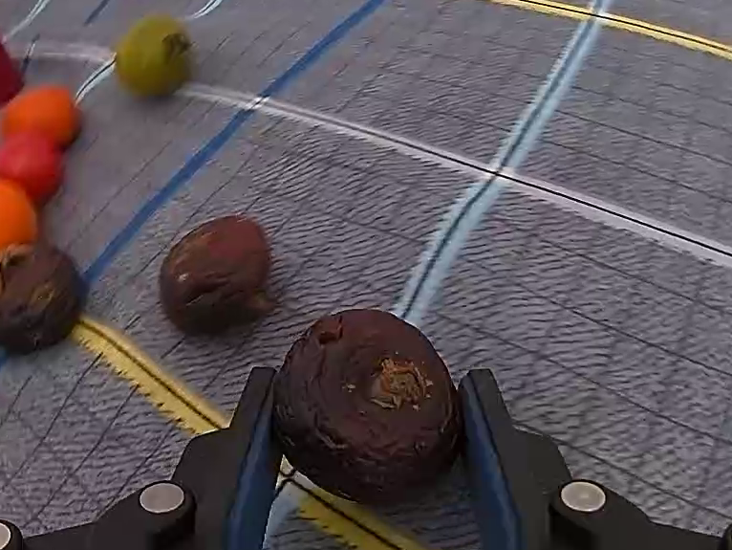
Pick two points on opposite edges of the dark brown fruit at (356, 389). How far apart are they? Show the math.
Physical size ≈ 3.7 cm
Edge pixels: (330, 316), (396, 498)
Apparent size = √((396 − 330)² + (498 − 316)²) = 194 px
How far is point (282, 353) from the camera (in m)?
0.15
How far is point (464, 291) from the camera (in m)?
0.15
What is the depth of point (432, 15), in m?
0.26
